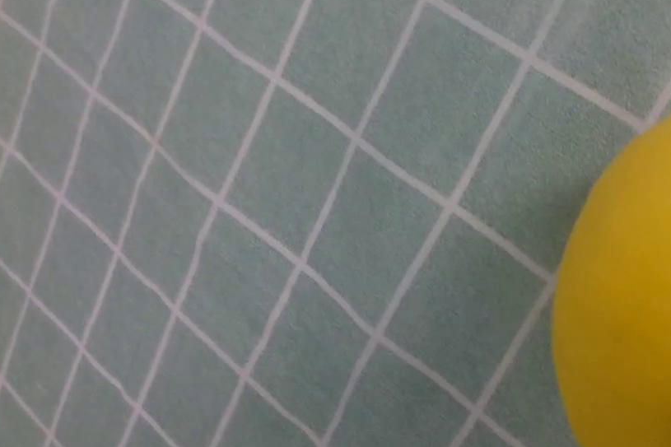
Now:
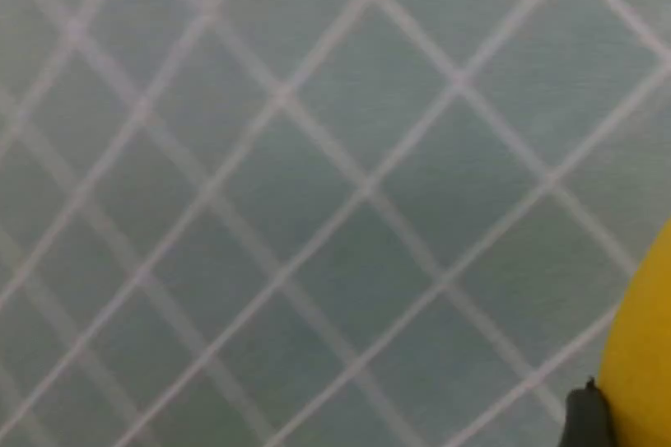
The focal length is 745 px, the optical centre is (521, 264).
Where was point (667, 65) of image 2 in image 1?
[525, 63]
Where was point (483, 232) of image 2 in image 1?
[408, 274]
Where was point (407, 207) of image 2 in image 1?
[339, 270]
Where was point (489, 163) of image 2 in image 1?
[397, 206]
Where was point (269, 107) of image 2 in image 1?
[211, 212]
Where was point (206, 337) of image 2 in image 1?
[201, 446]
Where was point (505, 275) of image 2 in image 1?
[437, 311]
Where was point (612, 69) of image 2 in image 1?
[477, 83]
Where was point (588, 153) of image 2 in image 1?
[478, 169]
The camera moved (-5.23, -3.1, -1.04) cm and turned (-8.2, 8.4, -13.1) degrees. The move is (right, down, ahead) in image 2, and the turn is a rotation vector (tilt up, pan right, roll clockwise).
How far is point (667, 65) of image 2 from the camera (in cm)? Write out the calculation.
In image 1: (525, 63)
Lens distortion: small
With the camera's turn undone = (525, 63) rotated by (8.2, -8.4, 13.1) degrees = (474, -64)
Parallax in x = 474 − 667 = -193 px
Pixels from centre = 474 − 521 = -47 px
Depth = (focal length × move right − pixels from centre × move ahead) ÷ parallax = (745 × (-5.23) − (-47) × (-1.04)) ÷ (-193) = (-3896.35 − 48.88) ÷ (-193) = -3945.23 ÷ (-193) = 20.4 cm
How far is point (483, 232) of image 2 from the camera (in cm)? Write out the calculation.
In image 1: (408, 274)
Lens distortion: small
With the camera's turn undone = (408, 274) rotated by (8.2, -8.4, 13.1) degrees = (305, 126)
Parallax in x = 305 − 483 = -178 px
Pixels from centre = 305 − 521 = -216 px
Depth = (focal length × move right − pixels from centre × move ahead) ÷ parallax = (745 × (-5.23) − (-216) × (-1.04)) ÷ (-178) = (-3896.35 − 224.64) ÷ (-178) = -4120.99 ÷ (-178) = 23.2 cm
